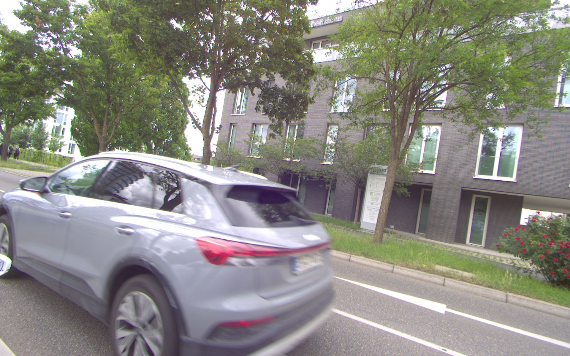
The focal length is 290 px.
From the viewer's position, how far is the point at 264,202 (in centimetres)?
194

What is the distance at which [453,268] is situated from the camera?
273 inches

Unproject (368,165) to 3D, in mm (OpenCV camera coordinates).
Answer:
(3605, -860, 12781)

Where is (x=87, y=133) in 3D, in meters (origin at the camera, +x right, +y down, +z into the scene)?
(-19.90, -5.04, 29.37)

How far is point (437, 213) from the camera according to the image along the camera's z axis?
15665 millimetres

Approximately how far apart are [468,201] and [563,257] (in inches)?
432

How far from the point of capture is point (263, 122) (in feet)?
77.3

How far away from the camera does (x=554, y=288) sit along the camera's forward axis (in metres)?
5.67

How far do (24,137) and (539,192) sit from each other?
237 feet

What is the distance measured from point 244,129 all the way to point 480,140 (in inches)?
663

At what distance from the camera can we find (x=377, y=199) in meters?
13.5

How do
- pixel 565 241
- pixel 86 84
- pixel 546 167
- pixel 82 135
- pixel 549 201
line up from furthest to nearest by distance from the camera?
pixel 82 135 → pixel 86 84 → pixel 549 201 → pixel 546 167 → pixel 565 241

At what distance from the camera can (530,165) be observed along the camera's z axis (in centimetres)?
1363

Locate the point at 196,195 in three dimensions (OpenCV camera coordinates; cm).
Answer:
(-65, 7, 213)

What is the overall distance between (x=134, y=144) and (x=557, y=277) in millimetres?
38104

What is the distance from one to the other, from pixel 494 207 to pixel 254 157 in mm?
14590

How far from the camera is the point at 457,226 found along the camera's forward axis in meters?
16.1

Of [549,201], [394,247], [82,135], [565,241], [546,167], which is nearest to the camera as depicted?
[565,241]

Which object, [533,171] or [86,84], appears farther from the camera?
[86,84]

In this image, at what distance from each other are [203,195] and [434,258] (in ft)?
21.6

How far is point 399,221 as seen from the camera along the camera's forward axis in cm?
1813

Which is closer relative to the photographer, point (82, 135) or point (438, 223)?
point (438, 223)

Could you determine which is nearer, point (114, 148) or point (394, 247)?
point (394, 247)
